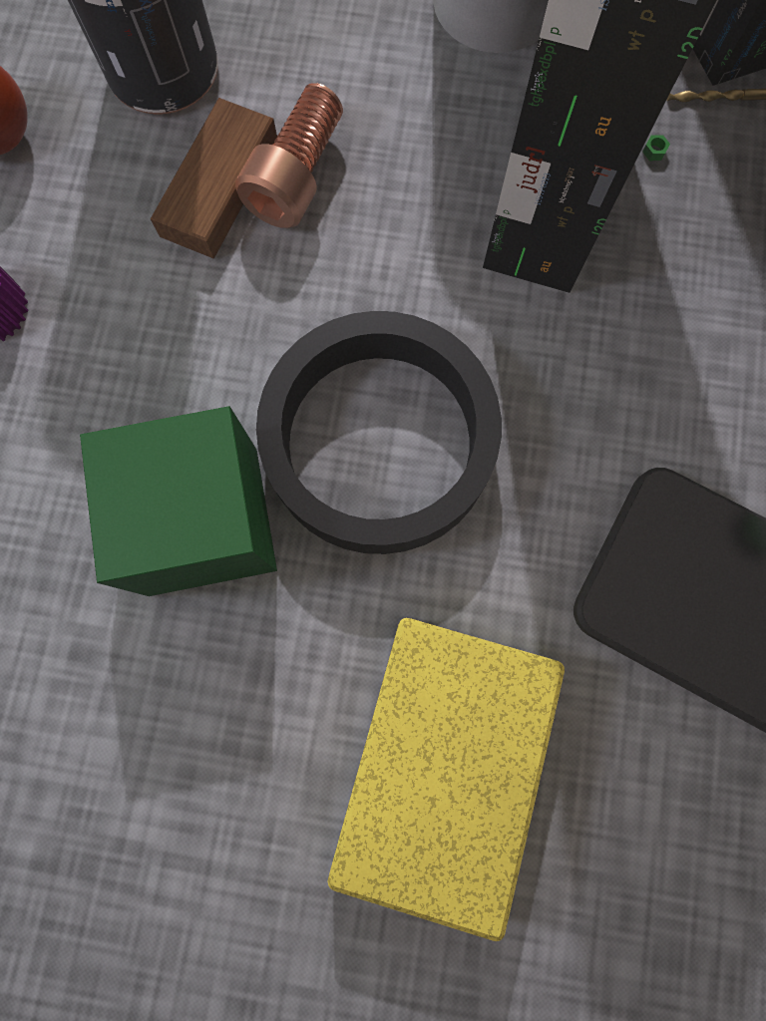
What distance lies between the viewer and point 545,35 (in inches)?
7.66

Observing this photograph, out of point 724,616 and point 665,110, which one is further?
point 665,110

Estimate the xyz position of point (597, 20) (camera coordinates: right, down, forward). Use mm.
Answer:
(57, -130, 186)

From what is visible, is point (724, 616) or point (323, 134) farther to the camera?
point (323, 134)

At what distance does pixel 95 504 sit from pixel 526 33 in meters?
0.289

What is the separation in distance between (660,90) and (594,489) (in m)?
0.144

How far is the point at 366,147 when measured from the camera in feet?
1.068

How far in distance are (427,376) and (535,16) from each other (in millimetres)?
175

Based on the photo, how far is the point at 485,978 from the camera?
254 millimetres

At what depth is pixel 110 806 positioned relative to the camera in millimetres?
267

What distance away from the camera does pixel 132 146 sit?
32.6 cm

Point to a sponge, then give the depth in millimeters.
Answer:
(448, 779), 243 millimeters

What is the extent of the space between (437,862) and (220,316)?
23.5 centimetres

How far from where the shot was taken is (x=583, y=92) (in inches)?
8.19

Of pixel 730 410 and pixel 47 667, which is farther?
pixel 730 410

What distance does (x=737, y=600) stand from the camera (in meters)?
0.273

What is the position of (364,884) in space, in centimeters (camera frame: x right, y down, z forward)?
(-0.6, 12.6, 23.6)

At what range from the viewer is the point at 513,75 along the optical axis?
0.333 metres
